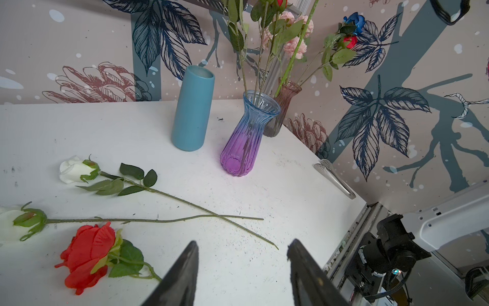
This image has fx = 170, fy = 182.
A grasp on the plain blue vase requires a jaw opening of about 84 mm.
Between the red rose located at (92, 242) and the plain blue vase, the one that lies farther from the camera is the plain blue vase.
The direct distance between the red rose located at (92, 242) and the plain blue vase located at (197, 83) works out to 338 mm.
